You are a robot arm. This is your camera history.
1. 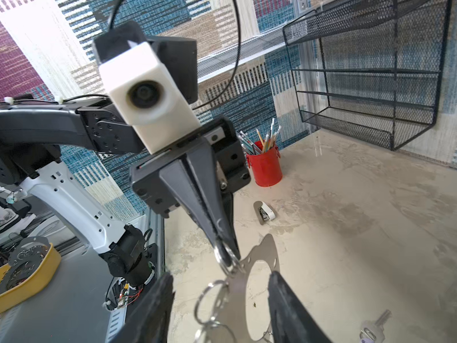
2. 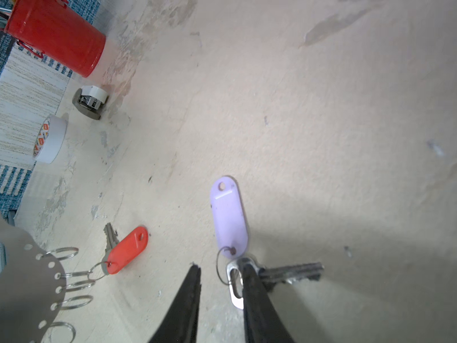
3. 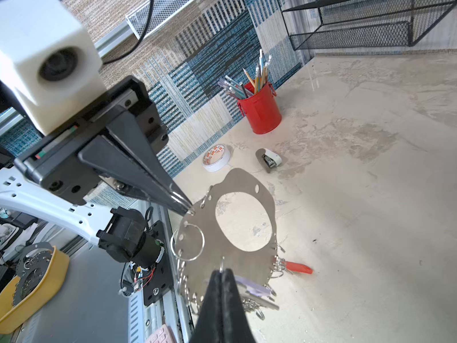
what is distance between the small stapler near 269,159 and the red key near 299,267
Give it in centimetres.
about 22.8 cm
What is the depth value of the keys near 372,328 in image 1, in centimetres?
about 29.3 cm
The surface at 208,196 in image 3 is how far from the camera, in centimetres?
about 14.5 cm
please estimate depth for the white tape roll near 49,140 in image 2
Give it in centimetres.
about 35.0 cm
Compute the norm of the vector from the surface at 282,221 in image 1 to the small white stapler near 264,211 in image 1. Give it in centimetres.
about 5.0 cm
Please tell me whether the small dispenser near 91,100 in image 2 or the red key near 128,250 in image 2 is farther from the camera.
the small dispenser
